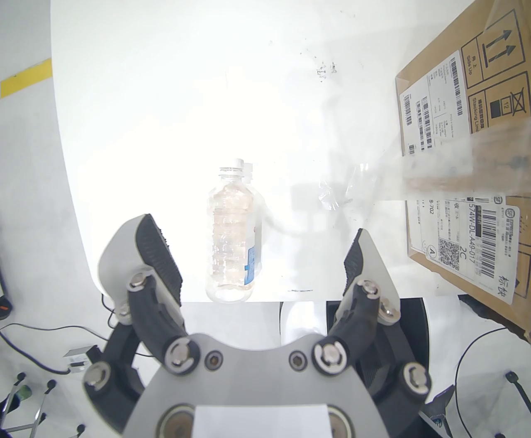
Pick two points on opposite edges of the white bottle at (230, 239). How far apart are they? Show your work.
Actual size ≈ 17.8 cm
Edges: (230, 302), (232, 160)
Apparent size = √((232 − 230)² + (302 − 160)²) = 142 px
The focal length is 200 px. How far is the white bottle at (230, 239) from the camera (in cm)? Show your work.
Distance from the camera = focal length × actual size / apparent size = 200 × 17.8 / 142 = 25.1 cm
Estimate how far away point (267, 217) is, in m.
0.286
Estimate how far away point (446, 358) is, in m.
0.578
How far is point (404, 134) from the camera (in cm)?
23.8
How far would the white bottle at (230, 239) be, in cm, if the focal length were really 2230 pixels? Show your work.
Distance from the camera = focal length × actual size / apparent size = 2230 × 17.8 / 142 = 279.5 cm
